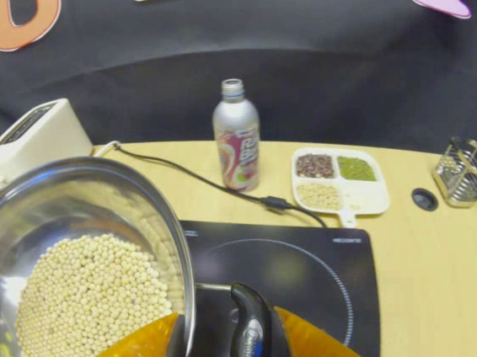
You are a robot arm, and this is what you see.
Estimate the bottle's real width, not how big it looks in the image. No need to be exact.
6 centimetres.

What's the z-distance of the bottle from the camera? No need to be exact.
34 centimetres.

